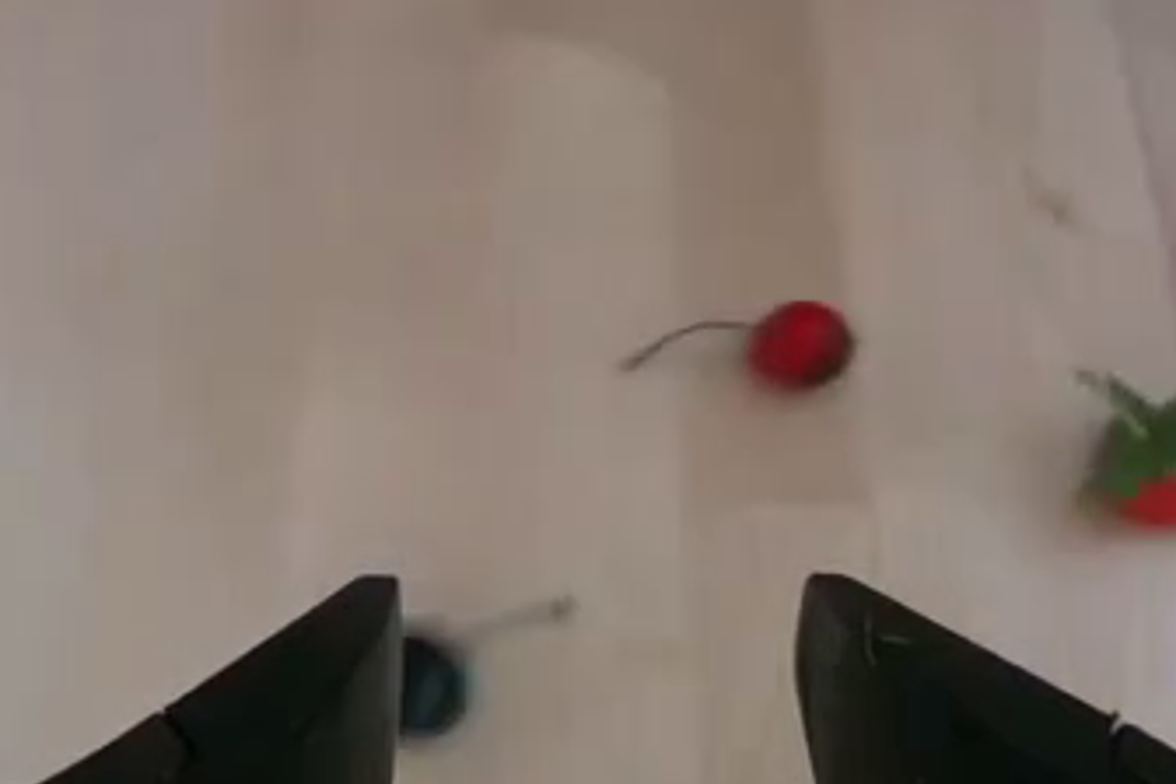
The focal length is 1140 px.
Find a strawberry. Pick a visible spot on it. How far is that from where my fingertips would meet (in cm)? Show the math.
Where the fingertips would meet: pixel (608, 640), depth ≈ 11.0 cm
Strawberry: pixel (1174, 456), depth ≈ 26.9 cm
Forward = object depth − fingertip depth = 26.9 − 11.0 = 15.9 cm
Right of the fingertips ≈ 15.0 cm
Down from the fingertips ≈ -1.6 cm
Straight-line distance = √(forward² + right² + down²) = √(15.9² + 15.0² + (-1.6)²) = 21.9 cm
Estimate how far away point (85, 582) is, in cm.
25.7
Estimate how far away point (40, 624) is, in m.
0.25
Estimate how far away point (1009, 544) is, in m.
0.29
